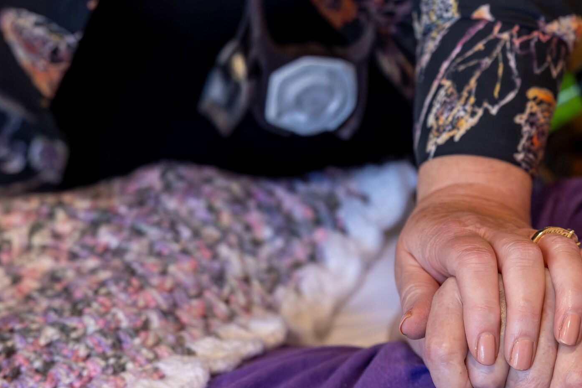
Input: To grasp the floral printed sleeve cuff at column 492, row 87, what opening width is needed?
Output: Approximately 0.111 meters.
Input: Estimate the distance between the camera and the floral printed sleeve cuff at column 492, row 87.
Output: Approximately 0.724 meters.
